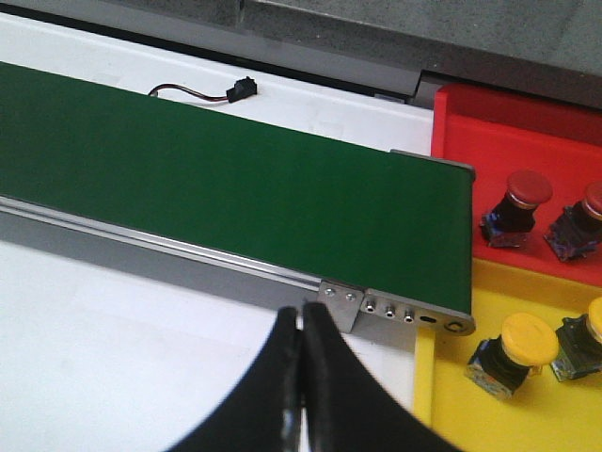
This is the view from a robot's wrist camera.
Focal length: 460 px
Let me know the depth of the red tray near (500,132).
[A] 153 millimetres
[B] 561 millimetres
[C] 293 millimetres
B
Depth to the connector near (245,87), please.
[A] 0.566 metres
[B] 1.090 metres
A
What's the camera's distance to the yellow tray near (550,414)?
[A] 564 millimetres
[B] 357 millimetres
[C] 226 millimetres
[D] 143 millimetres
B
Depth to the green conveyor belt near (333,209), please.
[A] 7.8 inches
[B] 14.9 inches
B
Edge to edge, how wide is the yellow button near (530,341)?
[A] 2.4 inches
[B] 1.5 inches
B
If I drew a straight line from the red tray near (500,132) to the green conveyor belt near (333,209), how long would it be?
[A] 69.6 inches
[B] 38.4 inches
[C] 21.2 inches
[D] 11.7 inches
D
